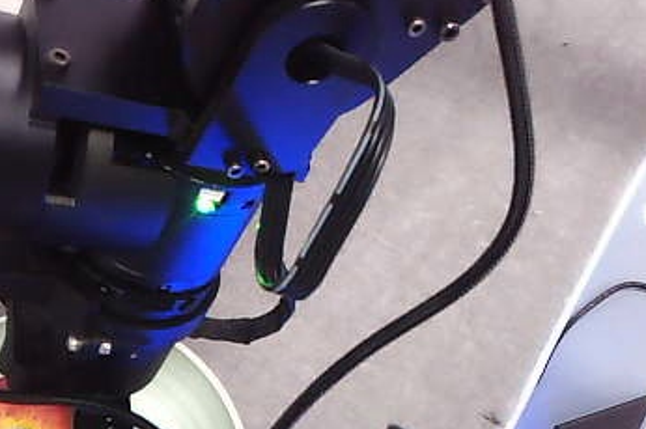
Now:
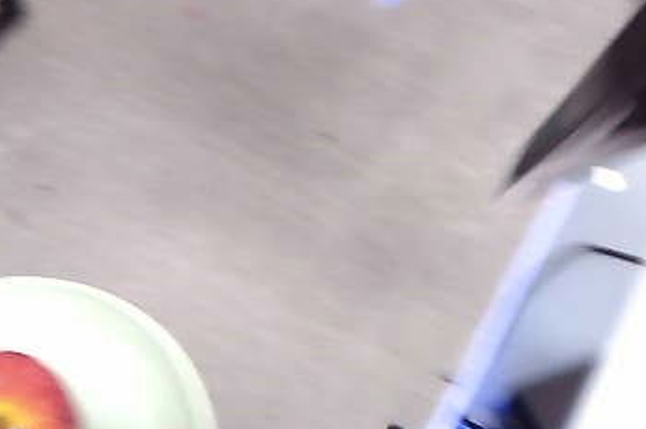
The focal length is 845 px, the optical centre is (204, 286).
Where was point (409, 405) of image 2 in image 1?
out of view
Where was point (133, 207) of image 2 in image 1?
hidden
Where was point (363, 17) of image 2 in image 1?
hidden
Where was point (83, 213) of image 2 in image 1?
hidden
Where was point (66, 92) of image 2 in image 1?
hidden
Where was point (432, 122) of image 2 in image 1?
[475, 157]
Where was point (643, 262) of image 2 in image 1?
out of view
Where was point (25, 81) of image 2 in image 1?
hidden
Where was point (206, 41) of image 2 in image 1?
hidden
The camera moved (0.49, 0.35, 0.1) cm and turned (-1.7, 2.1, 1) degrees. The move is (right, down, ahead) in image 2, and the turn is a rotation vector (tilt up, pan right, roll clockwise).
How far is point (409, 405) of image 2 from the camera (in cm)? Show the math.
Match in image 1: out of view, so can't triangulate
Estimated depth ~ 40.4 cm
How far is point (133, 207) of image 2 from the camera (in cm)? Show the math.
Match in image 1: hidden, so can't triangulate
Estimated depth ~ 47.3 cm
